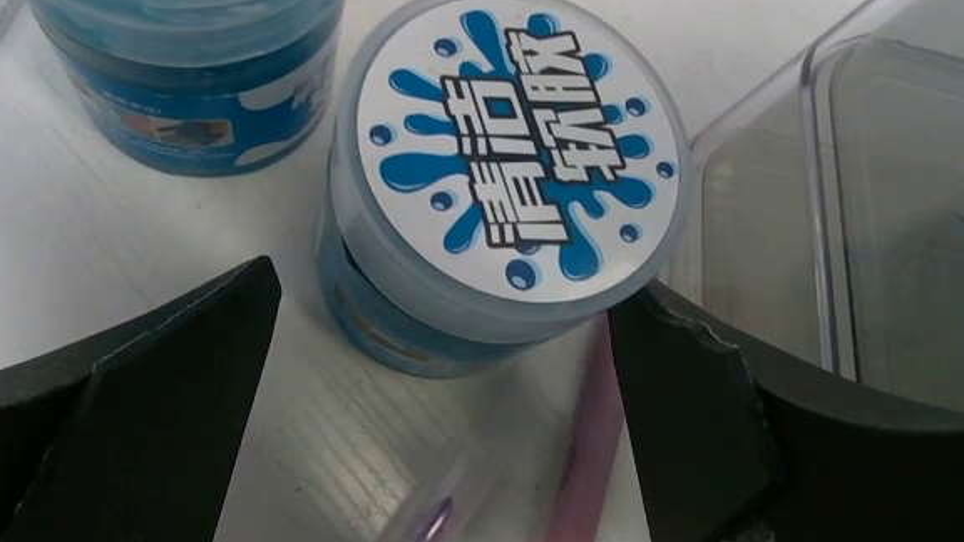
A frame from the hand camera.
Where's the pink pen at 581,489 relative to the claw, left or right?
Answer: right
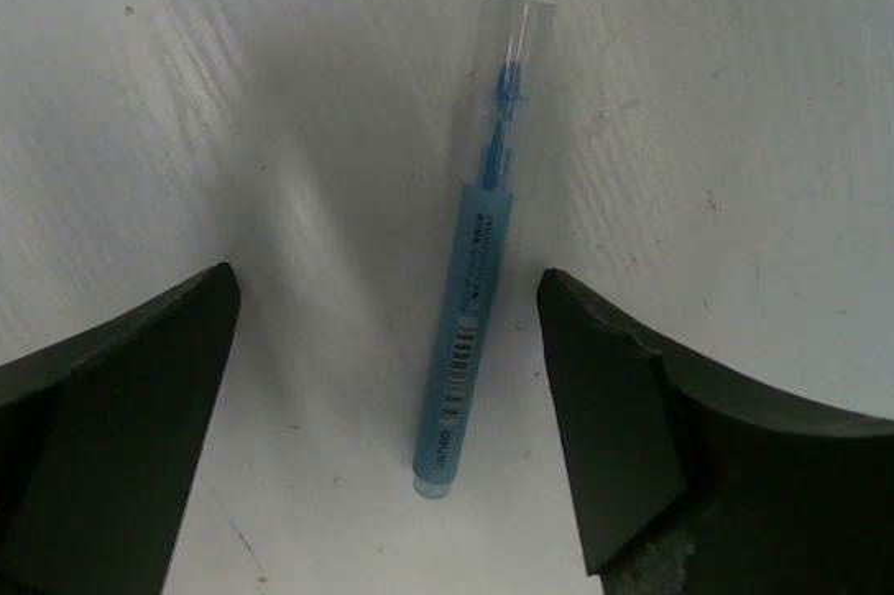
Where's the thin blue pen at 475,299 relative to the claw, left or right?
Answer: right
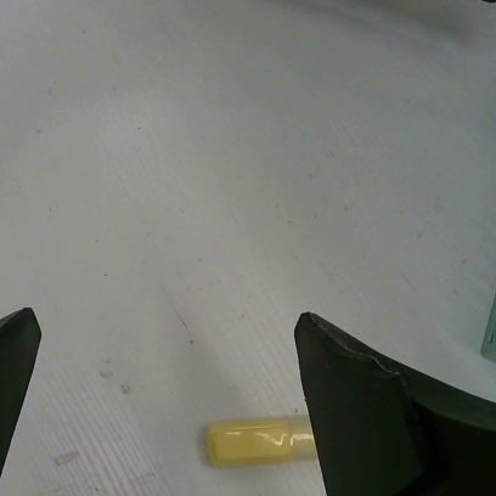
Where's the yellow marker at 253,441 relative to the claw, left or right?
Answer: right
